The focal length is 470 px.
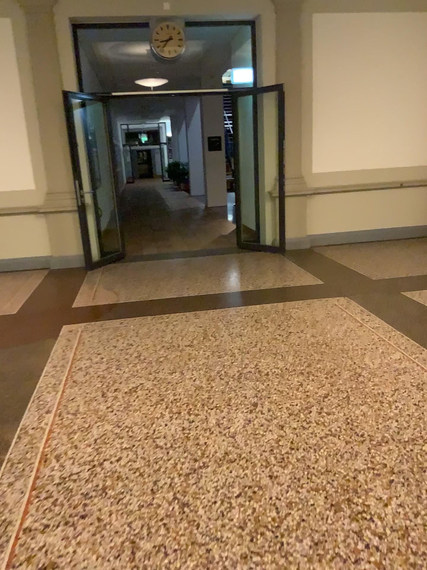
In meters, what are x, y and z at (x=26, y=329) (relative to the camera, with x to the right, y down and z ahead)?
(-1.64, 0.45, 4.18)

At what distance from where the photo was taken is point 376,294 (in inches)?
181

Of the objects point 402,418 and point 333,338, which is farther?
point 333,338

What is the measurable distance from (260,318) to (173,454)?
2001 mm

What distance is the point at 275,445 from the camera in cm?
238

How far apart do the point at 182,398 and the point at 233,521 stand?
105cm

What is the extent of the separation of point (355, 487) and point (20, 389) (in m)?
2.16

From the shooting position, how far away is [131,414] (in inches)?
108

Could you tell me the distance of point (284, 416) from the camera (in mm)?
2633

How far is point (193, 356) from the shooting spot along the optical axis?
138 inches

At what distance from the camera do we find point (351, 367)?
3.16 metres

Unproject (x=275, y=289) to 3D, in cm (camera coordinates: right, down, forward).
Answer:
(66, 11, 493)

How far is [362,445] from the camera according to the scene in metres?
2.35

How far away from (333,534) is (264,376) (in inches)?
53.3

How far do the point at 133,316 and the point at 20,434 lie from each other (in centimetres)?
190

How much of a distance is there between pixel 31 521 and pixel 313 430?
1.41 meters

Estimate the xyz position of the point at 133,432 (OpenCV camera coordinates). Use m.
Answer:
(-0.43, 0.83, 2.56)

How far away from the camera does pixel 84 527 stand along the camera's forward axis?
1.92m

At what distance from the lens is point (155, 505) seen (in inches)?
79.5
